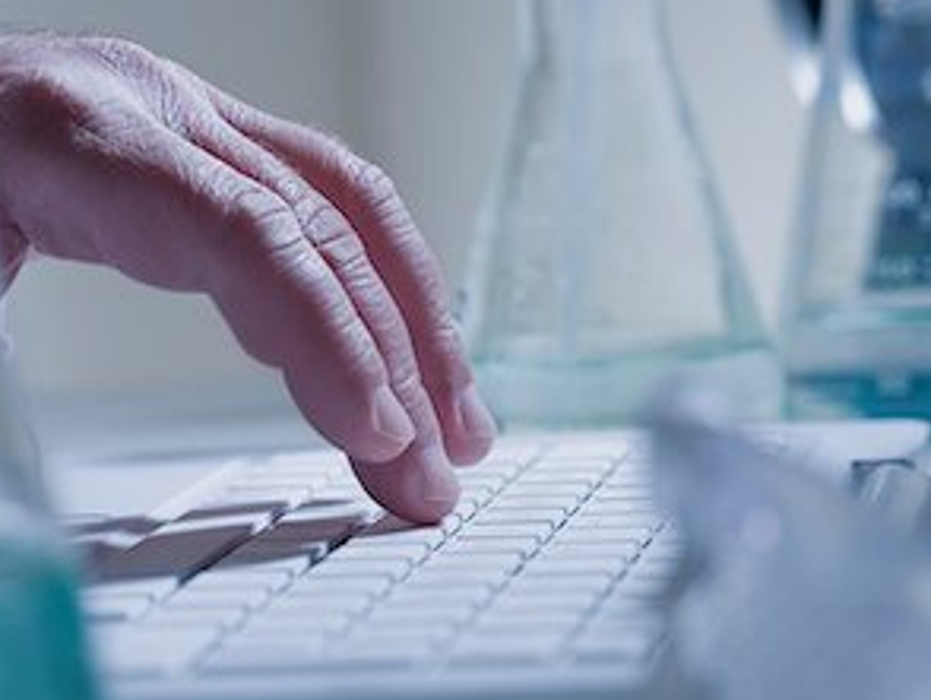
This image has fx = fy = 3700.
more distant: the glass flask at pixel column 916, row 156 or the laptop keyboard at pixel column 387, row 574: The glass flask.
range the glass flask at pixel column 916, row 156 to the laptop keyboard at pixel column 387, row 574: 431 millimeters.
